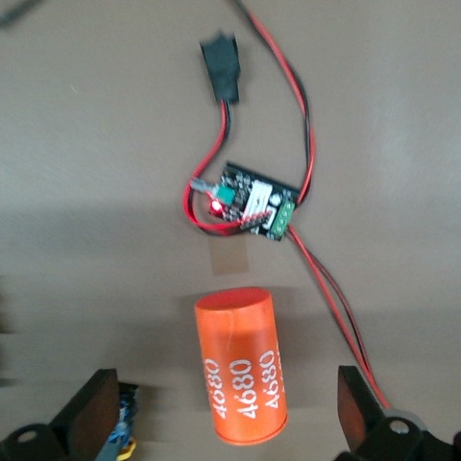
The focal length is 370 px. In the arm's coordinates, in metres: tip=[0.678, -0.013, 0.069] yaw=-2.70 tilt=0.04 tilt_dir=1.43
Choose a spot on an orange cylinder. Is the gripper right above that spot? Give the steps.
Orange cylinder: pixel (236, 327)
Where the gripper would land: (236, 340)
Error right in the picture ≈ 0.000 m
Error up in the picture ≈ 0.008 m
Picture right, in the arm's axes = (cos(yaw), sin(yaw)) = (cos(-2.70), sin(-2.70)) = (-0.904, -0.427)
Picture up, in the arm's axes = (-sin(yaw), cos(yaw)) = (0.427, -0.904)
Move = error right · picture right + error up · picture up = 0.000 · (-0.904, -0.427) + 0.008 · (0.427, -0.904) = (0.003, -0.007) m
New position = tip + move = (0.678, -0.013) + (0.003, -0.007) = (0.681, -0.020) m
Length of the move = √(0.003² + (-0.007)²) = 0.008 m
Lined up (within 0.02 m)? 0.008 < 0.02, so yes
